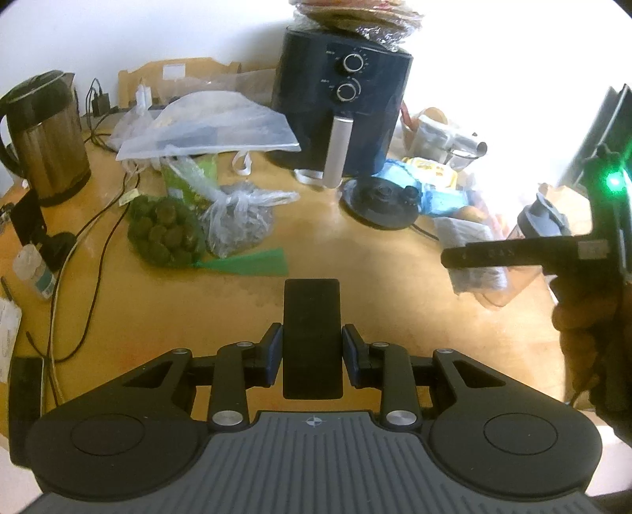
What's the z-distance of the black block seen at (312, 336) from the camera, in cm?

12.9

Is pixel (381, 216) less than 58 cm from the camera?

Yes

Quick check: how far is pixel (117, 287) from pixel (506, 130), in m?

0.877

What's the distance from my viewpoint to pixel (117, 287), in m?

0.280

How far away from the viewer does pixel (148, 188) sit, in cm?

35.0

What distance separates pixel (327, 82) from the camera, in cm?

33.4

